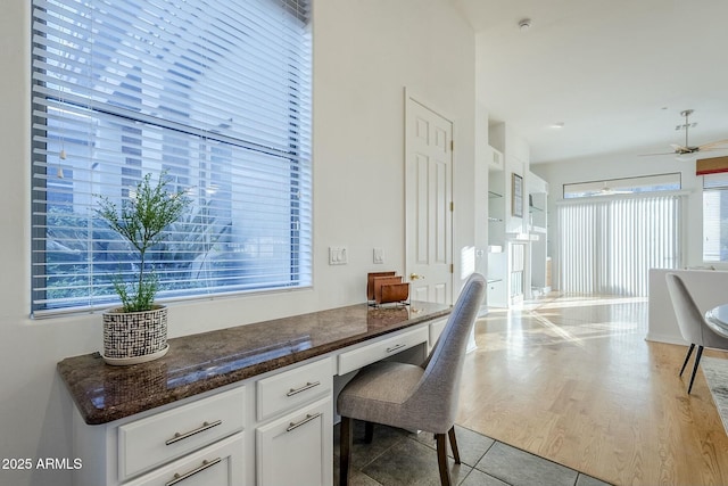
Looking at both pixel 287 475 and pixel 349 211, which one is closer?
pixel 287 475

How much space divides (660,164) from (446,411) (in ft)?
29.0

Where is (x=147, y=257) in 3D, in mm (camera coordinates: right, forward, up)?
(-886, 1409, -60)

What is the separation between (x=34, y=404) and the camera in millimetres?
1105

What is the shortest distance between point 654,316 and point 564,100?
329 centimetres

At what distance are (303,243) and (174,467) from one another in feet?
3.96

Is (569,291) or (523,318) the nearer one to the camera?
(523,318)

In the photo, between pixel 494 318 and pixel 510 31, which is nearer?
pixel 510 31

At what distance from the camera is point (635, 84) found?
468cm

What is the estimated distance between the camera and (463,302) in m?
1.42

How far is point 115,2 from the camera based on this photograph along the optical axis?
1316mm

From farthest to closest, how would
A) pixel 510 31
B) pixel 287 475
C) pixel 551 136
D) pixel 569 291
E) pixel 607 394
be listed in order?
1. pixel 569 291
2. pixel 551 136
3. pixel 510 31
4. pixel 607 394
5. pixel 287 475

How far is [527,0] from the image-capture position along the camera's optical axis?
3174mm

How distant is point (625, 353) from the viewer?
3.64 meters

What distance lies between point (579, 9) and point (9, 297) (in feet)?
14.9

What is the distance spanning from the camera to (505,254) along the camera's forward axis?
6074 millimetres

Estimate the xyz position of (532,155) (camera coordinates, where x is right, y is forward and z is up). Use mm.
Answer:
(4064, 8289, 2107)

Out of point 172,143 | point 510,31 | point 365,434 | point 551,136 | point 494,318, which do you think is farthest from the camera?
point 551,136

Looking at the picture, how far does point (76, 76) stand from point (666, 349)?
5.29 meters

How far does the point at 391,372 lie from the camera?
5.64ft

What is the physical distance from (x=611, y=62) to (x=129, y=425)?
218 inches

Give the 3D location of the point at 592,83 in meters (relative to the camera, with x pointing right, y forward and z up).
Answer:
(3.11, 4.70, 2.17)

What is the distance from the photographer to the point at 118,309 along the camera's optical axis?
1173 mm
